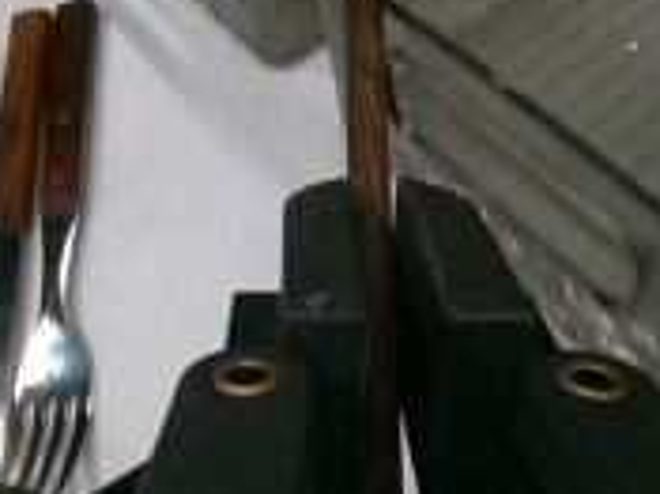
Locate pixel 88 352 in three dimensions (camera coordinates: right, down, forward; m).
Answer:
(-0.072, 0.031, 0.243)

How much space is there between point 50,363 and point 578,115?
18.0 centimetres

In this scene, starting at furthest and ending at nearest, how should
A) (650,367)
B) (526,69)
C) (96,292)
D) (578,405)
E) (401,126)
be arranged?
(526,69) > (96,292) > (401,126) > (650,367) > (578,405)

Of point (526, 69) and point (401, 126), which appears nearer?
point (401, 126)

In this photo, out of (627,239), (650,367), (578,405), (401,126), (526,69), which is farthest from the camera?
(526,69)

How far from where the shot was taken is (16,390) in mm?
238

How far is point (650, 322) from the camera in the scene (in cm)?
18.6

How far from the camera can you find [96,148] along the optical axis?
0.28 meters

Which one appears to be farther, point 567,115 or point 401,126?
point 567,115

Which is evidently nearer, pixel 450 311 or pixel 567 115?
pixel 450 311

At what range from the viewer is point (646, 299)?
0.596 ft

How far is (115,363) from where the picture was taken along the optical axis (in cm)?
24.1

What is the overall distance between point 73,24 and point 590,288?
0.21 metres

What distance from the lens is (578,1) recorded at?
28.7cm

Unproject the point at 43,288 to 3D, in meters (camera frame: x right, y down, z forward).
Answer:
(-0.090, 0.013, 0.254)

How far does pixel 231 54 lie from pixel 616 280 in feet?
0.56

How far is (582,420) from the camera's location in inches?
2.59

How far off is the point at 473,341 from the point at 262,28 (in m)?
0.22

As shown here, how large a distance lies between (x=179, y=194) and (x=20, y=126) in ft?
0.21

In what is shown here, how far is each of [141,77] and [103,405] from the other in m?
0.13

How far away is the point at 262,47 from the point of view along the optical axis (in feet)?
0.94

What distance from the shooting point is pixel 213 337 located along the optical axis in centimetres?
24.0

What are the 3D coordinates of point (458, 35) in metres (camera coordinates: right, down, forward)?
(0.045, -0.075, 0.286)
